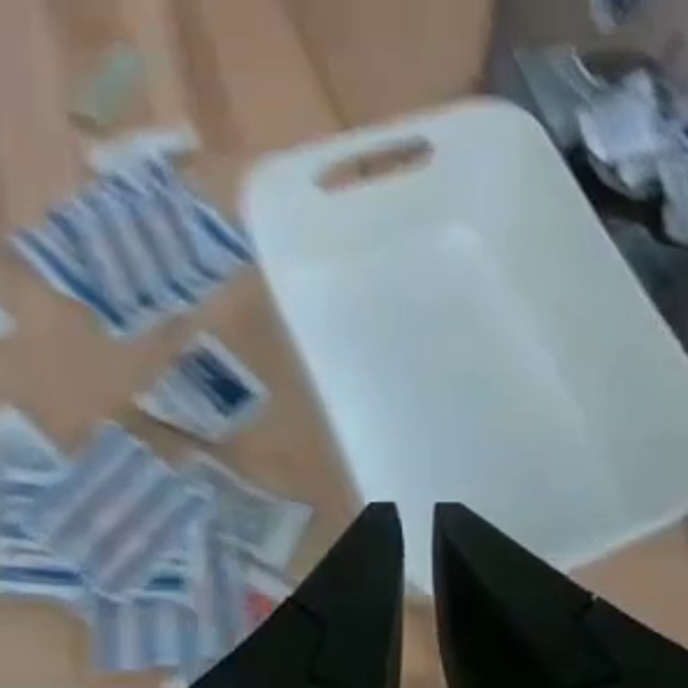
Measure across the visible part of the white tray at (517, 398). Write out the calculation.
True size ~ 14.5 cm
Edges: (320, 406), (630, 272)
Size in pixels = sqrt((630 - 320)**2 + (406 - 272)**2) = 338 px
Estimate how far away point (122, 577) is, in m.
0.311
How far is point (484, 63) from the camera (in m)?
0.434
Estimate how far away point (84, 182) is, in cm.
39.4
